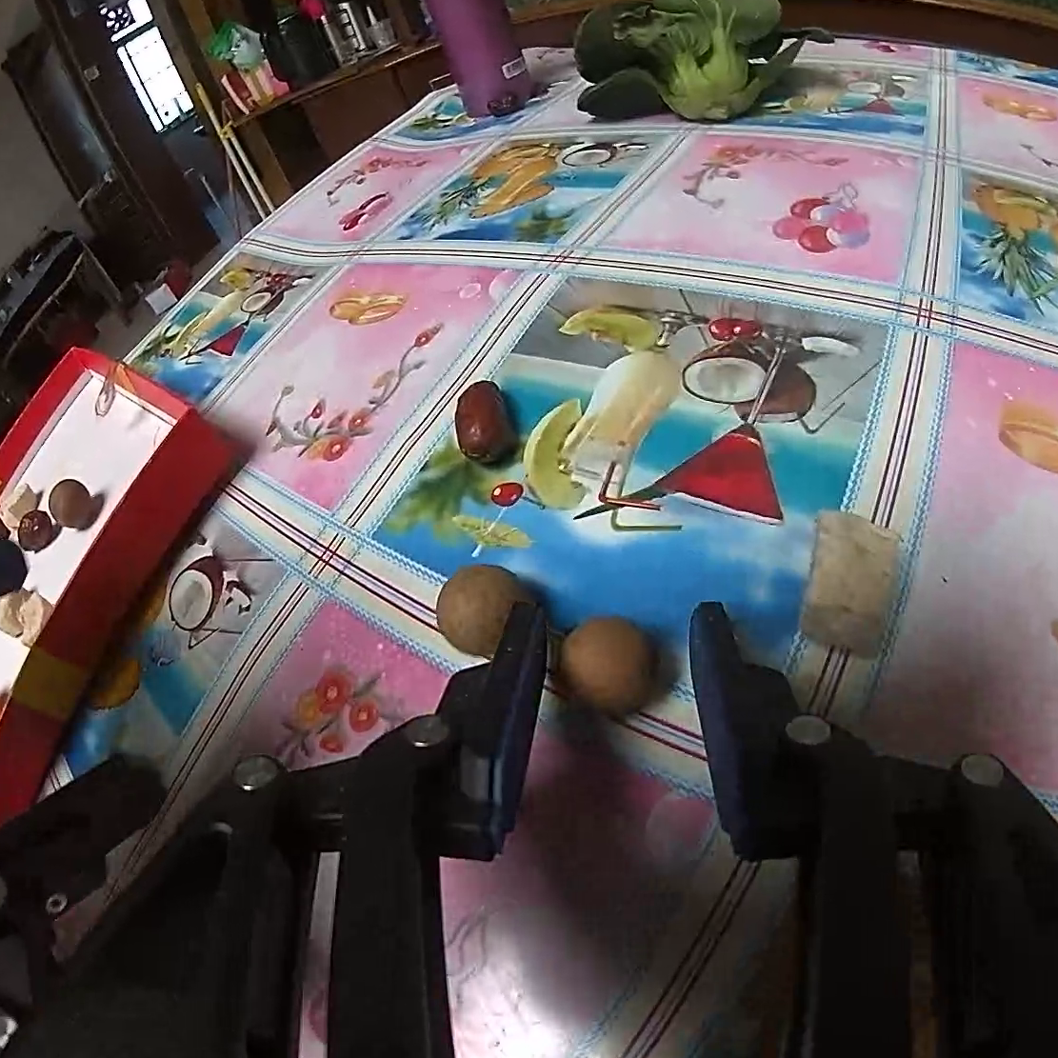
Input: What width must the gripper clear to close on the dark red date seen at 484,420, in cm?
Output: around 1.7 centimeters
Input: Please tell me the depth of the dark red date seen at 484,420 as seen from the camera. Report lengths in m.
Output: around 0.166 meters
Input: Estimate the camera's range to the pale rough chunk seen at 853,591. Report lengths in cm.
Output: around 10.2 centimeters
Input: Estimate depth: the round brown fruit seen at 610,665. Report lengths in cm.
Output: around 11.1 centimeters
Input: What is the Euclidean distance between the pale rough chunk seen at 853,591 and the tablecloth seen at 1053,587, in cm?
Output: around 6.1 centimeters
